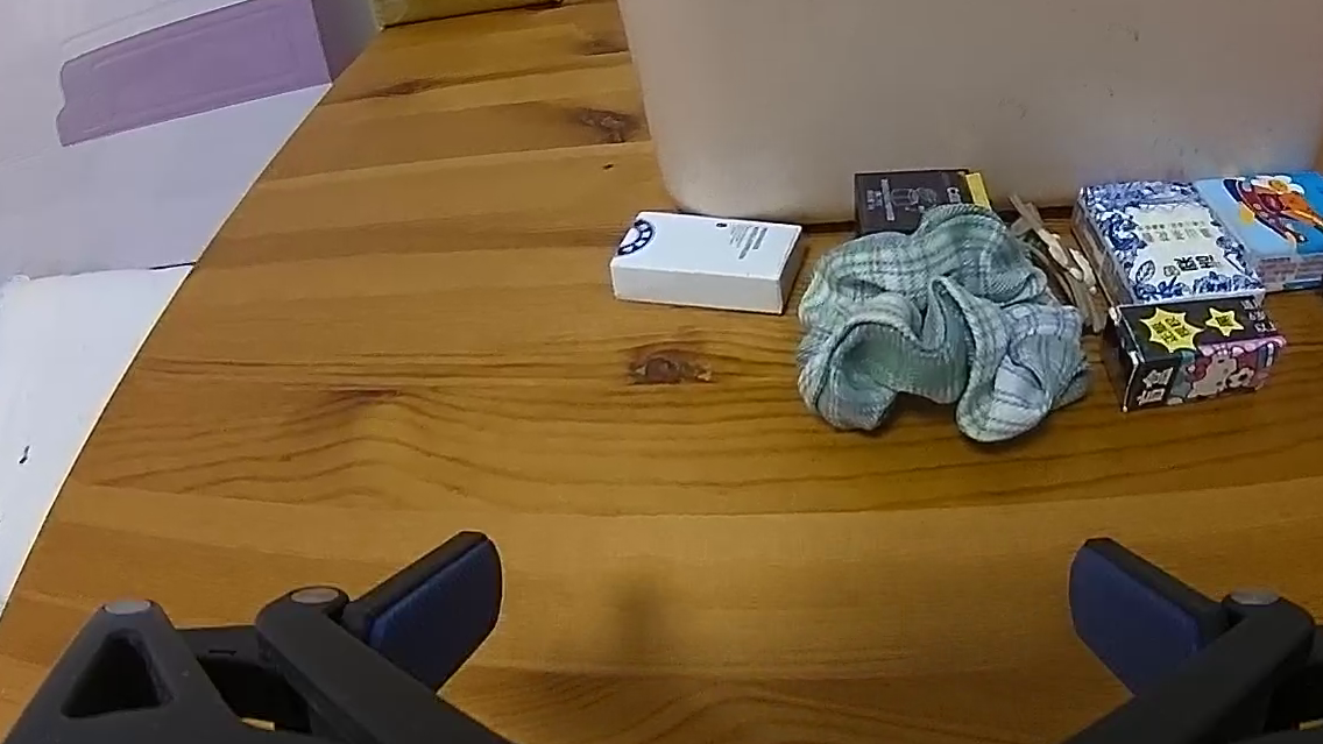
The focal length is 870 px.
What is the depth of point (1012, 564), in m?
0.215
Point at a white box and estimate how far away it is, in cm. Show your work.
Pixel: (673, 261)
Endpoints: (614, 252), (791, 270)
Apparent size = sqrt((791 - 614)**2 + (270 - 252)**2) = 178 px
True size ~ 6.2 cm
Distance = focal length * true size / apparent size = 870 * 6.2 / 178 = 30.3 cm
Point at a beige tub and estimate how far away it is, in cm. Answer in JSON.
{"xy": [1042, 2], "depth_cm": 24.4}
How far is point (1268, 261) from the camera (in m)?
0.270
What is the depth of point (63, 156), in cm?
67.8
